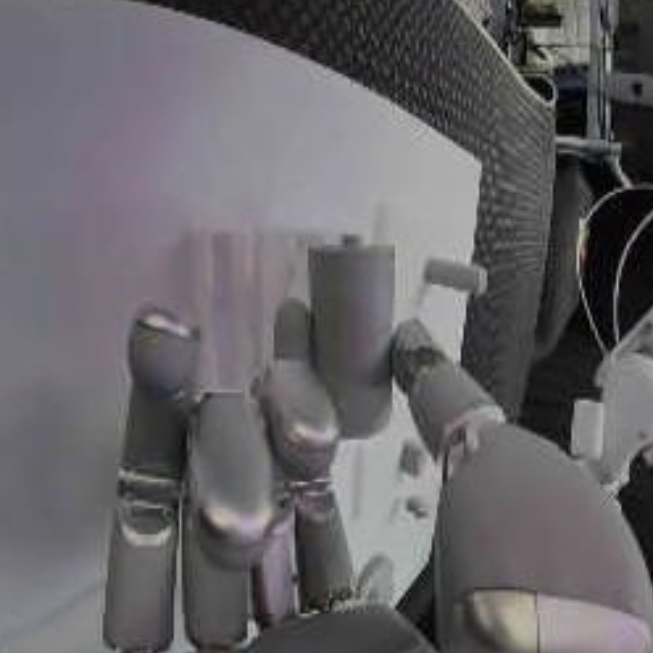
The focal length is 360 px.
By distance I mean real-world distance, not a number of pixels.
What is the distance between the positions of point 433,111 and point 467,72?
0.076 m

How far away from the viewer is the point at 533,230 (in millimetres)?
500

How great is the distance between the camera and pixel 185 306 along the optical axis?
0.128 meters

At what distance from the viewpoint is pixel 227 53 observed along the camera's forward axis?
124 millimetres

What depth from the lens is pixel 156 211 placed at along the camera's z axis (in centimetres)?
11.6

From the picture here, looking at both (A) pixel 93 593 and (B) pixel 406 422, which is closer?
(A) pixel 93 593

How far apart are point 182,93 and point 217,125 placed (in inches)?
0.65

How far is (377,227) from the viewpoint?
0.204 m

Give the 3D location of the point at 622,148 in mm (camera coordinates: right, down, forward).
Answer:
(985, -540, 908)

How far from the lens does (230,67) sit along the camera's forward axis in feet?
0.412

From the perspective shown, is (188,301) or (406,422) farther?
(406,422)

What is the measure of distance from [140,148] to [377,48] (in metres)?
0.143

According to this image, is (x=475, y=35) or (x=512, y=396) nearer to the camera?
(x=475, y=35)

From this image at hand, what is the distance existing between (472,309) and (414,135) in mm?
179

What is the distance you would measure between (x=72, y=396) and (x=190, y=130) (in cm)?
8.4

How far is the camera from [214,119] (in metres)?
0.125

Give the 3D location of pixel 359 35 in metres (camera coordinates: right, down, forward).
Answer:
(0.015, -0.128, 0.173)

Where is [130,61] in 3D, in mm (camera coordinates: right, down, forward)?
(-65, -72, 99)

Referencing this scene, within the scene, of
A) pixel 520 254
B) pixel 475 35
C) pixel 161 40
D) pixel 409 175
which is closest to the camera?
pixel 161 40

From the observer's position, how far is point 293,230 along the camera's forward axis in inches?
6.32

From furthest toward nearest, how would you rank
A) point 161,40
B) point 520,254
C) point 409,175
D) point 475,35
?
point 520,254, point 475,35, point 409,175, point 161,40

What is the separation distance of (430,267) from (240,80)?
159 millimetres

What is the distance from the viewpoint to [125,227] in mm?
108
